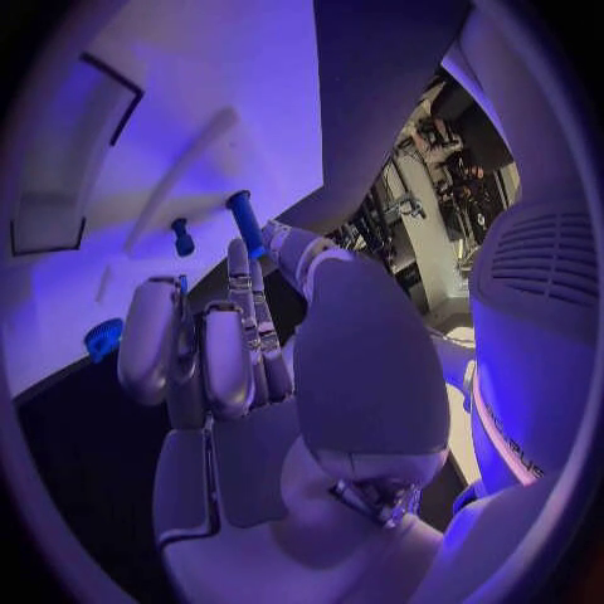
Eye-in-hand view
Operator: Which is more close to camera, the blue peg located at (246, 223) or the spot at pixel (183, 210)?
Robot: the spot at pixel (183, 210)
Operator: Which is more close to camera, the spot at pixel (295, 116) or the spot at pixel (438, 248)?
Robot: the spot at pixel (295, 116)
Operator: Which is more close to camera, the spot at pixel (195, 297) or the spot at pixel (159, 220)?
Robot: the spot at pixel (159, 220)
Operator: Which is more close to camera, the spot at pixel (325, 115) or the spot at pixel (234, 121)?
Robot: the spot at pixel (234, 121)
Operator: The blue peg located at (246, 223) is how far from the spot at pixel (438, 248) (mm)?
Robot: around 3174 millimeters
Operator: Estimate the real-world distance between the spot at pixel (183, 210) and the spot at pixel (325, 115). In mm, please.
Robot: around 119 millimeters
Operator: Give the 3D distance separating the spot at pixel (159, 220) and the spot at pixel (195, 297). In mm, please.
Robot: around 273 millimeters
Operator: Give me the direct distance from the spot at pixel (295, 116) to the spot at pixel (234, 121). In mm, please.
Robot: around 43 millimeters
